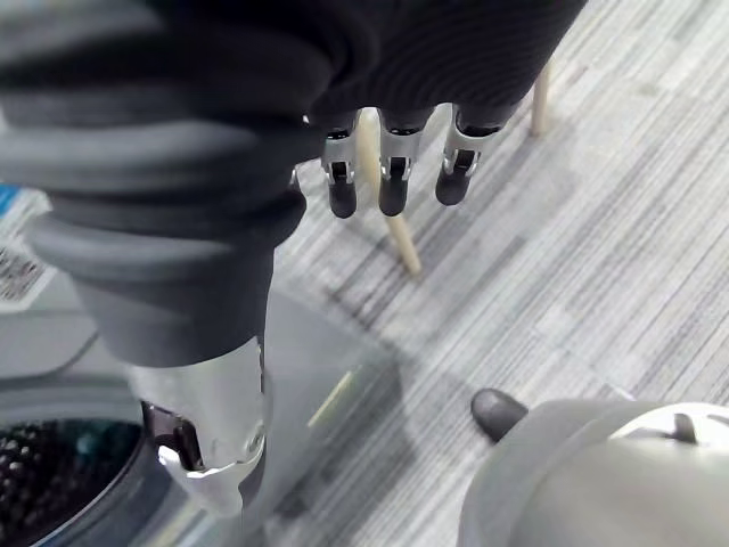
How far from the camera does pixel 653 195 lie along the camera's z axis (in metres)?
0.538

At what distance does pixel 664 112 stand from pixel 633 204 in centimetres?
18.3

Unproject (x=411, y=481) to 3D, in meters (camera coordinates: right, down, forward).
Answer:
(0.089, 0.305, 0.530)

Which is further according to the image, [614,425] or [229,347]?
[614,425]

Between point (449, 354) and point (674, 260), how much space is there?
35.6 centimetres

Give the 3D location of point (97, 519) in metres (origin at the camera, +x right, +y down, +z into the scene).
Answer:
(-0.264, 0.242, 0.349)

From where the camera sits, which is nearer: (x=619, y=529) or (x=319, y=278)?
(x=619, y=529)

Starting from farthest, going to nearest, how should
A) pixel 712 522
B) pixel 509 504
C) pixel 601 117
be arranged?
1. pixel 601 117
2. pixel 509 504
3. pixel 712 522

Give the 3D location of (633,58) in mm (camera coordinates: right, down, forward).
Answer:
(511, -411, 619)

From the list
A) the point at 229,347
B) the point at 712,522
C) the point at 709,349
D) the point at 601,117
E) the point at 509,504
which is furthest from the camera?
the point at 601,117

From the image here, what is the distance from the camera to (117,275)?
4.7 cm

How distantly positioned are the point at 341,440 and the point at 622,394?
0.427 m

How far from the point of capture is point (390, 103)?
0.248 feet

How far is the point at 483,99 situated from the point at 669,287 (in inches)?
23.36

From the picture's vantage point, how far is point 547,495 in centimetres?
13.2

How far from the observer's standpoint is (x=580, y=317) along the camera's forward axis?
52.0 cm

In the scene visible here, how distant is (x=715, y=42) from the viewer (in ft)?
1.886

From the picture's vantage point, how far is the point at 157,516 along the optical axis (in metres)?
0.368

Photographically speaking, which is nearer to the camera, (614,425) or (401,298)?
(614,425)

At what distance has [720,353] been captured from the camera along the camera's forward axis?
45.0 centimetres

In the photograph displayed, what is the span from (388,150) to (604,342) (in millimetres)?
517

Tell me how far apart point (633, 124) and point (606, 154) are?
0.070 metres

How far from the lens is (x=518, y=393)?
0.516m
